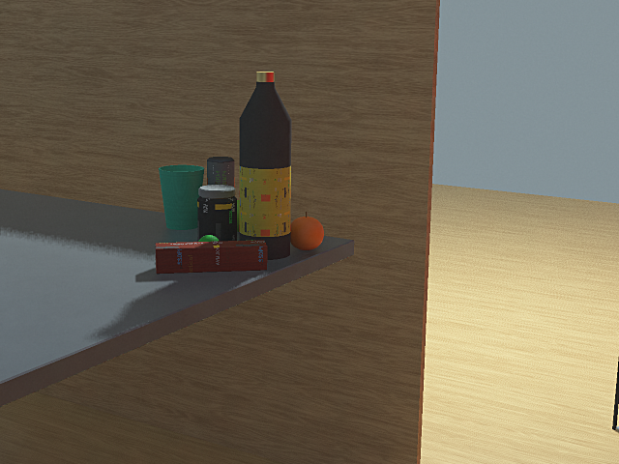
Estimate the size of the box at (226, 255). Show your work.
Physical span ≈ 17.5 cm
Endpoints: (156, 258), (266, 254)
Apparent span = √((266 − 156)² + (258 − 254)²) = 110 px
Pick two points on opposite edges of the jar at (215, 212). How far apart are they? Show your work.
Physical span ≈ 6.7 cm
Endpoints: (197, 212), (236, 212)
Apparent span = 236 − 197 = 39 px
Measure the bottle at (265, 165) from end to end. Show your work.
Physical span ≈ 28.4 cm
Endpoints: (265, 72), (265, 243)
Apparent span = 243 − 72 = 171 px
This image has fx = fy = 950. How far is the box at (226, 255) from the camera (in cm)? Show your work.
Distance from the camera = focal length × physical span / apparent span = 950 × 17.5 / 110 = 151.1 cm
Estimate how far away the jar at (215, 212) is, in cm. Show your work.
Distance from the camera = focal length × physical span / apparent span = 950 × 6.7 / 39 = 163.2 cm
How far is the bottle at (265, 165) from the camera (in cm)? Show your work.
Distance from the camera = focal length × physical span / apparent span = 950 × 28.4 / 171 = 157.8 cm
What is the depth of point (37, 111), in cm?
255.1
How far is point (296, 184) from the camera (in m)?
2.175
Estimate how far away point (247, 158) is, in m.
1.580
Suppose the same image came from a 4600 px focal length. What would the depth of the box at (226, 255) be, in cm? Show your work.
Distance from the camera = focal length × physical span / apparent span = 4600 × 17.5 / 110 = 731.8 cm
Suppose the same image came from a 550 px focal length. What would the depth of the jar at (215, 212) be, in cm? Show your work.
Distance from the camera = focal length × physical span / apparent span = 550 × 6.7 / 39 = 94.5 cm
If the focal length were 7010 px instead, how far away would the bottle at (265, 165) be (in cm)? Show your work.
Distance from the camera = focal length × physical span / apparent span = 7010 × 28.4 / 171 = 1164.2 cm
